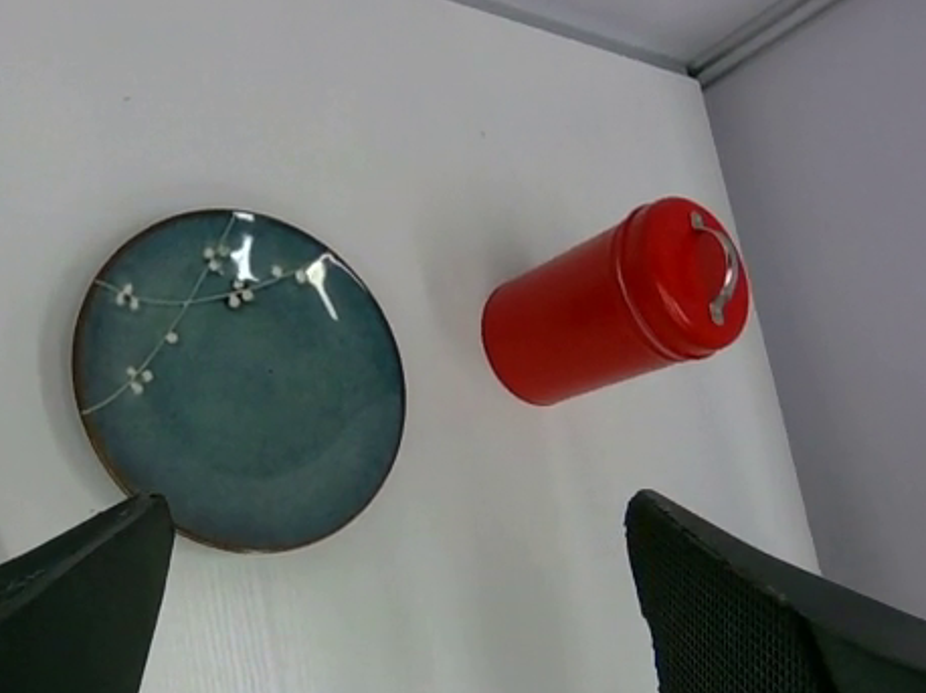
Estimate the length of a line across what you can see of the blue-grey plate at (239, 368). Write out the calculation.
Real size ≈ 20.9 cm
Opposite edges: (100, 275), (380, 483)
Size in pixels = √((380 − 100)² + (483 − 275)²) = 349 px
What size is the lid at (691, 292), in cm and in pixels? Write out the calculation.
Real size ≈ 10.1 cm
Opposite edges: (649, 207), (719, 348)
Size in pixels = √((719 − 649)² + (348 − 207)²) = 157 px
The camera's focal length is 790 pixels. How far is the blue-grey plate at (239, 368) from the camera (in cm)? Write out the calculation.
Distance = focal length × real size ÷ size in pixels = 790 × 20.9 ÷ 349 = 47.3 cm
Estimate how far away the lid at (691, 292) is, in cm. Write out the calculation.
Distance = focal length × real size ÷ size in pixels = 790 × 10.1 ÷ 157 = 50.8 cm
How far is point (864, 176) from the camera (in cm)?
79.0
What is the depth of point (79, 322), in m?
0.426
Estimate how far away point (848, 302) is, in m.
0.812
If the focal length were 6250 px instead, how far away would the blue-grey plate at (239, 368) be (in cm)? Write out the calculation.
Distance = focal length × real size ÷ size in pixels = 6250 × 20.9 ÷ 349 = 374.3 cm
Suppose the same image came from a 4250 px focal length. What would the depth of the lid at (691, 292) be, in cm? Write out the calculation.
Distance = focal length × real size ÷ size in pixels = 4250 × 10.1 ÷ 157 = 273.4 cm
